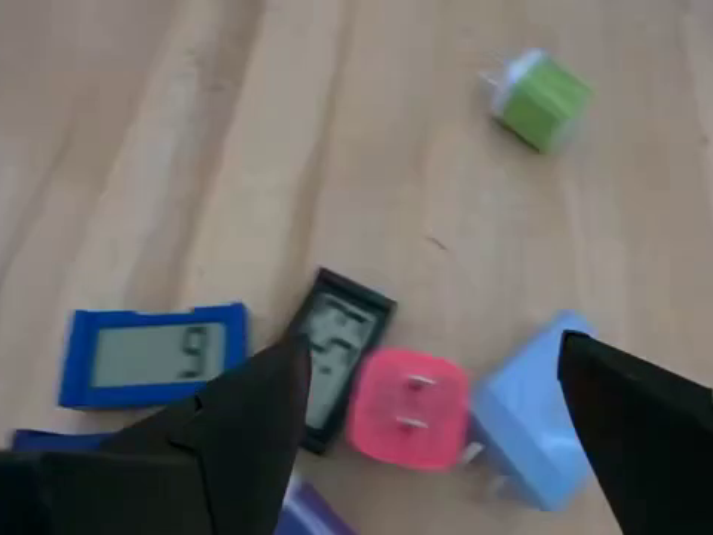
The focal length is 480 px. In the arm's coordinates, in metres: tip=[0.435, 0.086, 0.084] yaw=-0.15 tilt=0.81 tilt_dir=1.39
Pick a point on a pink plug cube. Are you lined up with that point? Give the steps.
Pink plug cube: at (412, 409)
Going straight down, the gripper lands at: (416, 389)
Error right in the picture: about -0.001 m
Error up in the picture: about -0.006 m
Picture right, in the arm's axes = (cos(yaw), sin(yaw)) = (cos(-0.15), sin(-0.15)) = (0.989, -0.149)
Picture up, in the arm's axes = (-sin(yaw), cos(yaw)) = (0.149, 0.989)
Move = error right * picture right + error up * picture up = -0.001 * (0.989, -0.149) + (-0.006) * (0.149, 0.989) = (-0.002, -0.006) m
Goal = tip + move = (0.435, 0.086) + (-0.002, -0.006) = (0.433, 0.080) m
Length of the move = sqrt((-0.002)^2 + (-0.006)^2) = 0.006 m
Lined up (within 0.02 m)? 0.006 < 0.02, so yes
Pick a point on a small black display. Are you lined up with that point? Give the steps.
Small black display: at (340, 347)
Going straight down, the gripper lands at: (416, 389)
Error right in the picture: about -0.024 m
Error up in the picture: about 0.020 m
Picture right, in the arm's axes = (cos(yaw), sin(yaw)) = (cos(-0.15), sin(-0.15)) = (0.989, -0.149)
Picture up, in the arm's axes = (-sin(yaw), cos(yaw)) = (0.149, 0.989)
Move = error right * picture right + error up * picture up = -0.024 * (0.989, -0.149) + 0.020 * (0.149, 0.989) = (-0.021, 0.023) m
Goal = tip + move = (0.435, 0.086) + (-0.021, 0.023) = (0.414, 0.109) m
Length of the move = sqrt((-0.021)^2 + 0.023^2) = 0.031 m
Lined up (within 0.02 m)? 0.031 >= 0.02, so no
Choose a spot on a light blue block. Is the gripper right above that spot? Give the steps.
Light blue block: at (541, 424)
Going straight down, the gripper lands at: (416, 389)
Error right in the picture: about 0.043 m
Error up in the picture: about -0.008 m
Picture right, in the arm's axes = (cos(yaw), sin(yaw)) = (cos(-0.15), sin(-0.15)) = (0.989, -0.149)
Picture up, in the arm's axes = (-sin(yaw), cos(yaw)) = (0.149, 0.989)
Move = error right * picture right + error up * picture up = 0.043 * (0.989, -0.149) + (-0.008) * (0.149, 0.989) = (0.041, -0.014) m
Goal = tip + move = (0.435, 0.086) + (0.041, -0.014) = (0.476, 0.072) m
Length of the move = sqrt(0.041^2 + (-0.014)^2) = 0.043 m
Lined up (within 0.02 m)? 0.043 >= 0.02, so no
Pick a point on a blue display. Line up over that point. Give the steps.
Blue display: at (155, 357)
Going straight down, the gripper lands at: (416, 389)
Error right in the picture: about -0.089 m
Error up in the picture: about 0.014 m
Picture right, in the arm's axes = (cos(yaw), sin(yaw)) = (cos(-0.15), sin(-0.15)) = (0.989, -0.149)
Picture up, in the arm's axes = (-sin(yaw), cos(yaw)) = (0.149, 0.989)
Move = error right * picture right + error up * picture up = -0.089 * (0.989, -0.149) + 0.014 * (0.149, 0.989) = (-0.086, 0.027) m
Goal = tip + move = (0.435, 0.086) + (-0.086, 0.027) = (0.349, 0.113) m
Length of the move = sqrt((-0.086)^2 + 0.027^2) = 0.090 m
Already lined up (within 0.02 m)? 0.090 >= 0.02, so no
